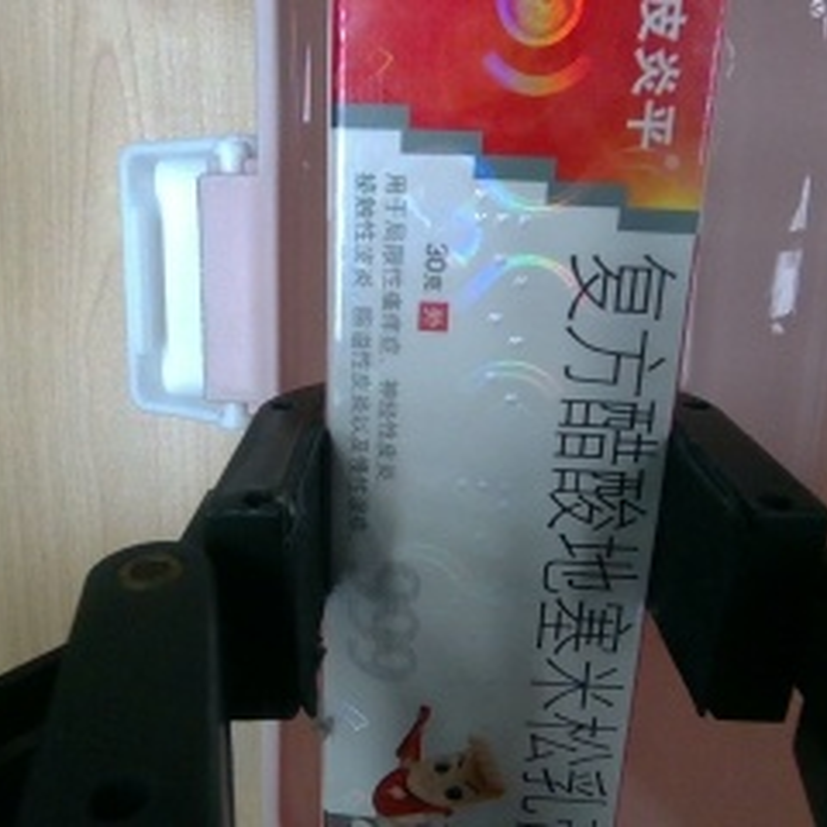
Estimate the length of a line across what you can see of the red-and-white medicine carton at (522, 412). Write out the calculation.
True size ≈ 3.4 cm
Edge pixels: (328, 409), (669, 416)
Size in the image = sqrt((669 - 328)^2 + (416 - 409)^2) = 341 px
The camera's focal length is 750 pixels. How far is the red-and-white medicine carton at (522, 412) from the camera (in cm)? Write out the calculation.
Depth = focal length * true size / size in the image = 750 * 3.4 / 341 = 7.5 cm
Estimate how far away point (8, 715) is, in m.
0.064
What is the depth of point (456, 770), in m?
0.088
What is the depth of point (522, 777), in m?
0.088
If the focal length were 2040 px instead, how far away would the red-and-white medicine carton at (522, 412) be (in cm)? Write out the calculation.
Depth = focal length * true size / size in the image = 2040 * 3.4 / 341 = 20.3 cm
